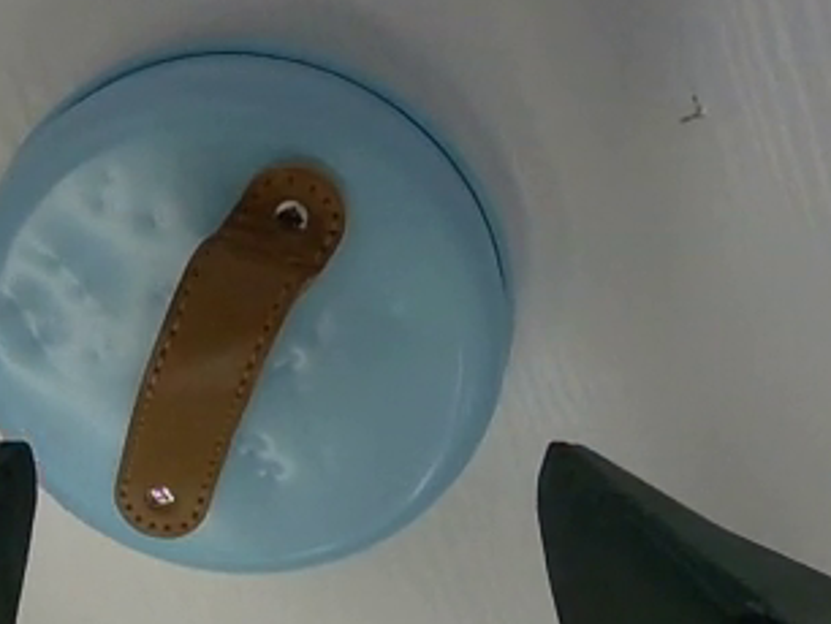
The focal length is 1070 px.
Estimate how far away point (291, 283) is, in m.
0.179
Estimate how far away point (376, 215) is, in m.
0.187
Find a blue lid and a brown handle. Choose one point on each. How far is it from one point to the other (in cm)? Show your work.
Blue lid: at (373, 402), depth ≈ 20.2 cm
Brown handle: at (281, 231), depth ≈ 18.6 cm
Offset in the image plane ≈ 3.5 cm
Depth offset = 20.2 - 18.6 = 1.6 cm
Distance = √(offset in the image plane² + depth offset²) = √(3.5² + 1.6²) = 3.8 cm
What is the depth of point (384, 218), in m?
0.187
